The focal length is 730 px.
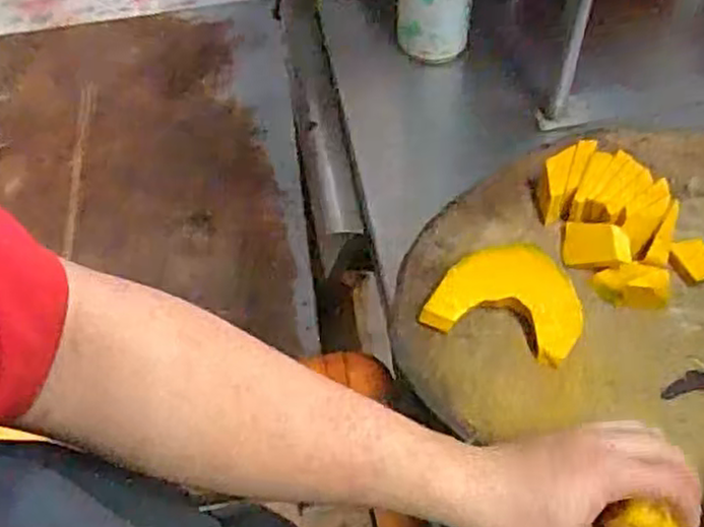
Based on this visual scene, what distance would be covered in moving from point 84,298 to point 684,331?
39.6 centimetres

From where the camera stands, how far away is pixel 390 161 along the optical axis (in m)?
1.07

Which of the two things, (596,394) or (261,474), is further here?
(596,394)

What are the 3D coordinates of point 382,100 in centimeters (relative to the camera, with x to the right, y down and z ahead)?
(4.5, -23.5, 107.9)

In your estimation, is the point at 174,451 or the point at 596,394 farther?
the point at 596,394

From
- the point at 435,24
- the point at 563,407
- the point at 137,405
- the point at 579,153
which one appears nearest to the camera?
the point at 137,405

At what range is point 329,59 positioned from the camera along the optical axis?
1.10m

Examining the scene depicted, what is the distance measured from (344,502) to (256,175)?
163.9 cm

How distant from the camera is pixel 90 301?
34.7 centimetres

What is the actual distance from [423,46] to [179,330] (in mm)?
716

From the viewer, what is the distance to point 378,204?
1.07m

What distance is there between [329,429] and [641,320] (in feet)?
0.88

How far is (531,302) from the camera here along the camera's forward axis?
0.50m

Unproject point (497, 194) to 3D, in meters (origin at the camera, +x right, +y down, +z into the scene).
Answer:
(0.121, -0.056, 0.609)

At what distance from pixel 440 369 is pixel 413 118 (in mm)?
615

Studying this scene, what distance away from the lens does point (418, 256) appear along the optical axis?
1.861 feet

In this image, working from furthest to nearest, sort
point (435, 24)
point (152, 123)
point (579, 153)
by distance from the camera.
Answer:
point (152, 123)
point (435, 24)
point (579, 153)

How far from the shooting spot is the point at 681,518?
0.40 metres

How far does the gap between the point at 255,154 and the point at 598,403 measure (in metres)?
1.60

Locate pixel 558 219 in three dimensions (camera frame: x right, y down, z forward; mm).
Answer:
(160, -33, 566)

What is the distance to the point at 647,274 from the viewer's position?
0.51 meters

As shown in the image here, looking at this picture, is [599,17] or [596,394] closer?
[596,394]

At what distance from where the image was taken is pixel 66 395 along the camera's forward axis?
1.146 feet
